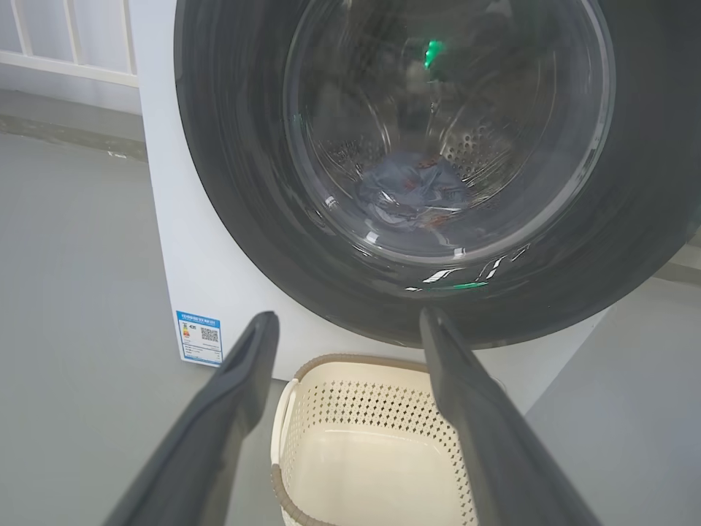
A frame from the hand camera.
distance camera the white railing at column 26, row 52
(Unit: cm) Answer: 101.6
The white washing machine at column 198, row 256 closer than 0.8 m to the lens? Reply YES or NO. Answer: YES
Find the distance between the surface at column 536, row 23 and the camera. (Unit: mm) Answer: 298
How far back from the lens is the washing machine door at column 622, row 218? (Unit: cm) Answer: 32.5
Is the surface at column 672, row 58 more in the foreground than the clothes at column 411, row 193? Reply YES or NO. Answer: YES
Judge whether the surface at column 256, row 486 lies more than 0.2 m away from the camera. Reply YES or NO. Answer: YES
